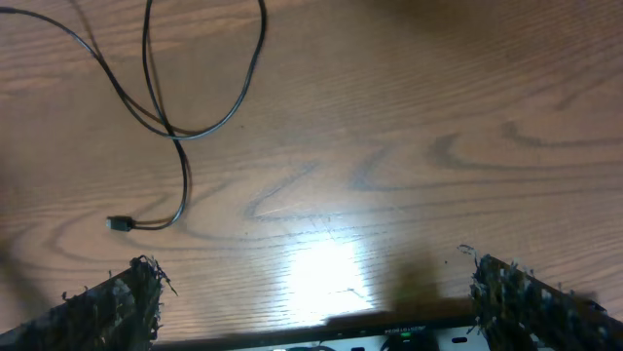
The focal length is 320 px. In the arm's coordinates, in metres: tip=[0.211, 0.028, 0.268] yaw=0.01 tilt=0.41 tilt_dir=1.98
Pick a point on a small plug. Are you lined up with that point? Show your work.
Small plug: at (120, 223)
Going straight down, the gripper lands at: (348, 191)
Error right in the picture ~ -0.303 m
Error up in the picture ~ -0.051 m
Picture right, in the arm's axes = (cos(yaw), sin(yaw)) = (cos(0.01), sin(0.01)) = (1.000, 0.010)
Picture up, in the arm's axes = (-sin(yaw), cos(yaw)) = (-0.010, 1.000)
Move = error right * picture right + error up * picture up = -0.303 * (1.000, 0.010) + (-0.051) * (-0.010, 1.000) = (-0.302, -0.054) m
Target = tip + move = (0.211, 0.028) + (-0.302, -0.054) = (-0.091, -0.026) m
Distance to move = sqrt((-0.302)**2 + (-0.054)**2) = 0.307 m
Lined up (within 0.02 m)? 0.307 >= 0.02, so no
